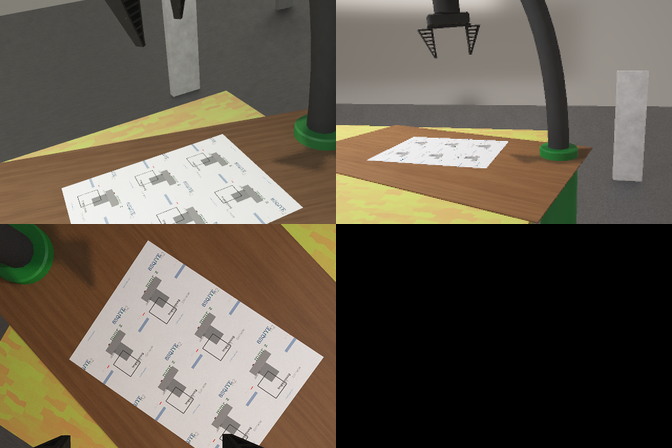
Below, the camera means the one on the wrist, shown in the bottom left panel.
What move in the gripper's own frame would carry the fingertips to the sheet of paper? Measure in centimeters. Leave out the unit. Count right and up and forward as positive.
[+6.5, +2.6, +23.3]

